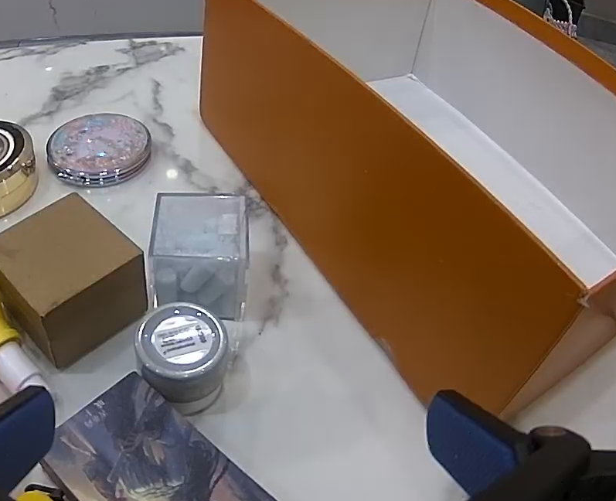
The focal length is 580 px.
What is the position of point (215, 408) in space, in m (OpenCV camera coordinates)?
(-0.042, 0.072, 0.256)

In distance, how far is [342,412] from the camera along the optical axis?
0.27m

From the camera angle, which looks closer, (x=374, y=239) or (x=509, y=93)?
(x=374, y=239)

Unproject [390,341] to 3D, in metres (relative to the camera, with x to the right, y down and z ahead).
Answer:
(0.042, 0.045, 0.285)

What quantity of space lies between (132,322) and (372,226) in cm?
12.7

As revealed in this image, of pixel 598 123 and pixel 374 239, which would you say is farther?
pixel 598 123

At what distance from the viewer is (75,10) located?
1.24m

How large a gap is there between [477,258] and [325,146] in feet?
0.34

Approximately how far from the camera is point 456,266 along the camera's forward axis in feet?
0.75

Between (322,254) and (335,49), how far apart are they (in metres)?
0.20

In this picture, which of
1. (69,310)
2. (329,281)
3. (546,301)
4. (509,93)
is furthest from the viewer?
(509,93)

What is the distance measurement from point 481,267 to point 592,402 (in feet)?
0.47

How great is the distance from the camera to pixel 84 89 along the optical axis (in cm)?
42.3

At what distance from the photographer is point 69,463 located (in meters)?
0.20

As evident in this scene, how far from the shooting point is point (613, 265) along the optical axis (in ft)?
1.22

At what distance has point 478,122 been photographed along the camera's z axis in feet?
1.52

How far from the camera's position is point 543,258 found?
189 mm

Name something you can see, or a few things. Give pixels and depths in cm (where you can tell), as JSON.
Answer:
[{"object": "clear cube-shaped box", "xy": [200, 254]}, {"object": "gold-brown cube box", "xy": [67, 274], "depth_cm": 23.9}, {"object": "glittery round mirror case", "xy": [98, 148]}, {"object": "small grey jar", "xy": [181, 347], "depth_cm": 23.8}, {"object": "long orange box", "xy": [376, 216], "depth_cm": 26.5}]
